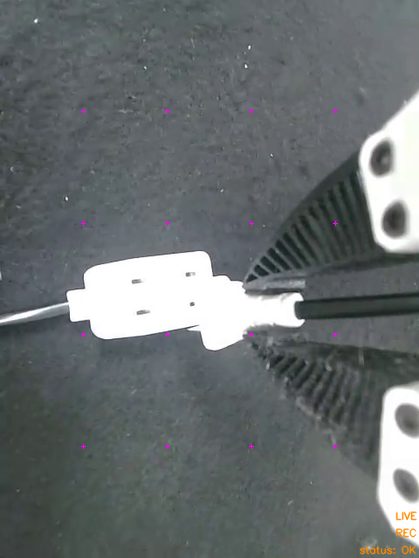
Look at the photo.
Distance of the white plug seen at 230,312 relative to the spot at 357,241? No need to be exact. Estimated: 0.06 metres.
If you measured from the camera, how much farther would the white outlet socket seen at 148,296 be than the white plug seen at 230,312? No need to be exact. The white outlet socket seen at 148,296 sits 0.02 metres further back.
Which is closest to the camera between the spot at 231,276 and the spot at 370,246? Closer: the spot at 370,246
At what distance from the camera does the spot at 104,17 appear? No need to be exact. About 0.17 metres from the camera.
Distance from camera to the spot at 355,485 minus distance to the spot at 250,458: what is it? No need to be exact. Around 0.03 metres, I think.
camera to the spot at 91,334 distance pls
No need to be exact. The camera is 0.16 metres from the spot at 91,334.
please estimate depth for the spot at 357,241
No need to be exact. It's roughly 0.08 metres from the lens.
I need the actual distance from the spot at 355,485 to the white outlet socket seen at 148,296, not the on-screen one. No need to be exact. About 0.17 metres apart.
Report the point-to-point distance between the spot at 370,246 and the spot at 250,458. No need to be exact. About 0.15 metres.
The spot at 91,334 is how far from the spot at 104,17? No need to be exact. Around 0.13 metres.
